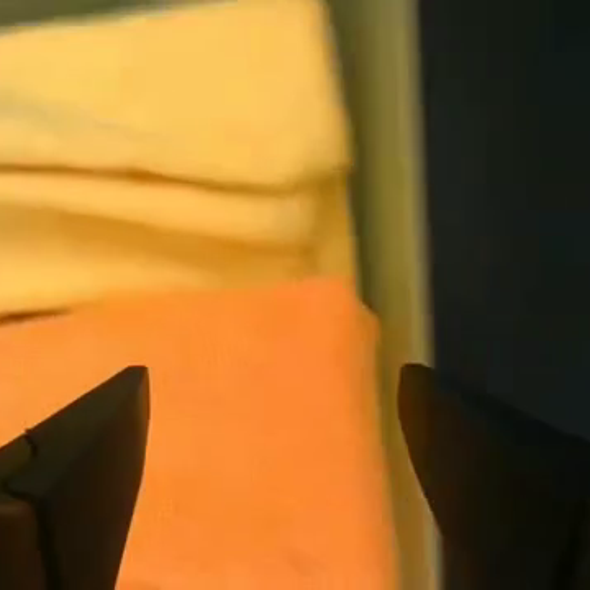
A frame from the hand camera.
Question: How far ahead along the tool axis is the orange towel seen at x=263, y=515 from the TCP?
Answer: Close to 38mm.

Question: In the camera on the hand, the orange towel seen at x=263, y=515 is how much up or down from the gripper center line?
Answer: That's 66mm down, gripper frame.

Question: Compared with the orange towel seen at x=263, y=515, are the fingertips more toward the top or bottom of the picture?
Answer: The fingertips are closer to the top edge than the orange towel seen at x=263, y=515.

